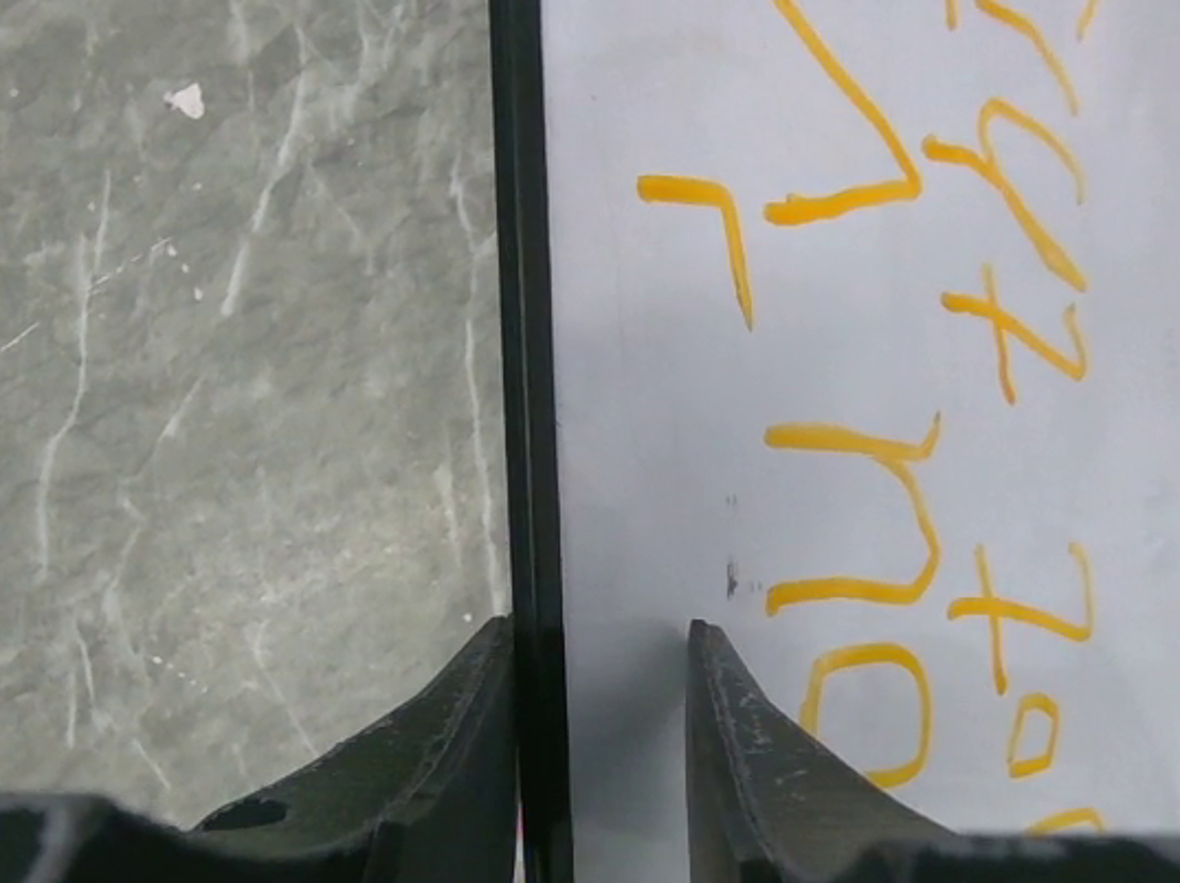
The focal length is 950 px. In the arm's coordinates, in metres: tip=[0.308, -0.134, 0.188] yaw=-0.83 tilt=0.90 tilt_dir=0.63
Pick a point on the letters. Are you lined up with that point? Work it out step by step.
Letters: at (926, 521)
Going straight down, the gripper lands at: (611, 642)
Offset right in the picture ≈ 0.066 m
Offset up in the picture ≈ 0.021 m
Picture right, in the arm's axes = (cos(yaw), sin(yaw)) = (cos(-0.83), sin(-0.83)) = (0.675, -0.738)
Picture up, in the arm's axes = (-sin(yaw), cos(yaw)) = (0.738, 0.675)
Move = offset right * picture right + offset up * picture up = 0.066 * (0.675, -0.738) + 0.021 * (0.738, 0.675) = (0.060, -0.035) m
New position = tip + move = (0.308, -0.134) + (0.060, -0.035) = (0.368, -0.169) m
Distance to move = sqrt(0.060^2 + (-0.035)^2) = 0.069 m
Lined up (within 0.02 m)? 0.069 >= 0.02, so no
